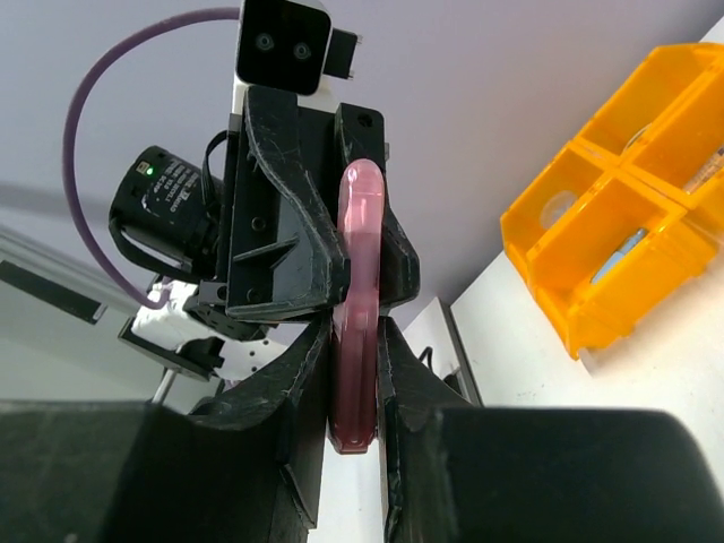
Of pixel 442,80 and pixel 475,275, which lies nearer to the camera? Reply in plain English.
Between pixel 475,275 and pixel 442,80, the nearer to the camera turns out to be pixel 442,80.
Measure the straight-line distance from pixel 442,80 to pixel 385,98. I need it in centimetres. Reply in plain English.
In the real scene, pixel 442,80 and pixel 385,98 are separated by 8.9 cm, point to point.
Compared with pixel 499,22, is pixel 5,388 closer to the camera?
No
Which sits further from the lens, pixel 184,337 or pixel 472,295? Reply in plain English.
Given pixel 472,295 and pixel 184,337, the farther one from the lens is pixel 472,295.
Distance of pixel 184,337 relative to pixel 5,388 (centimetres)? Reply in plain English.
The vector from pixel 5,388 to pixel 184,337 has a length of 245.2 cm.
Find the distance between pixel 385,98 and the camera. I need it in centimetres. Reply in plain English.
From the look of it, pixel 385,98 is 66.6 cm from the camera.
how far between pixel 499,22 and pixel 472,295
I need it in centimetres. Reply in plain English.
The actual distance between pixel 499,22 and pixel 472,295 is close to 41.8 cm.
